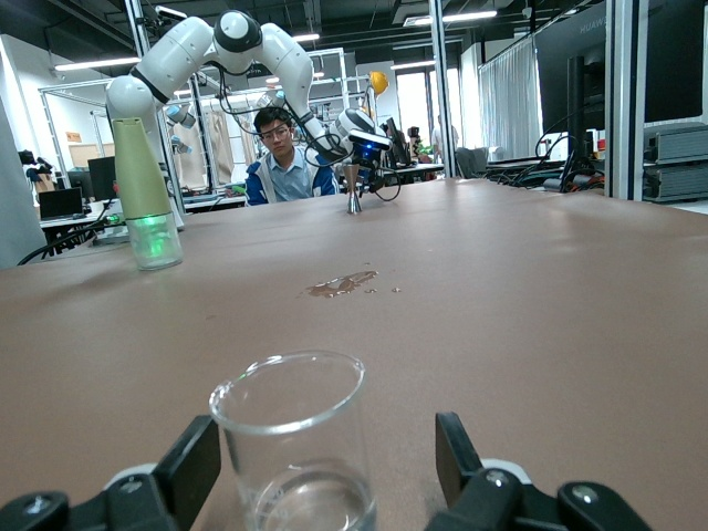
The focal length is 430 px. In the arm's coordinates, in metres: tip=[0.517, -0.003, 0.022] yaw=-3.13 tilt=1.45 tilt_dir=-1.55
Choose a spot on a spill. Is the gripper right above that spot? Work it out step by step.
Spill: at (345, 284)
Spot straight below the gripper: (331, 447)
Gap right in the image: about -0.001 m
Gap up in the image: about 0.299 m
Image right, in the arm's axes = (cos(yaw), sin(yaw)) = (cos(-3.13), sin(-3.13)) = (-1.000, -0.012)
Image up, in the arm's axes = (-sin(yaw), cos(yaw)) = (0.012, -1.000)
Move = gap right * image right + gap up * image up = -0.001 * (-1.000, -0.012) + 0.299 * (0.012, -1.000) = (0.005, -0.299) m
Goal = tip + move = (0.517, -0.003) + (0.005, -0.299) = (0.522, -0.302) m
Distance to move = sqrt(0.005^2 + (-0.299)^2) = 0.299 m
Lined up (within 0.02 m)? 0.299 >= 0.02, so no
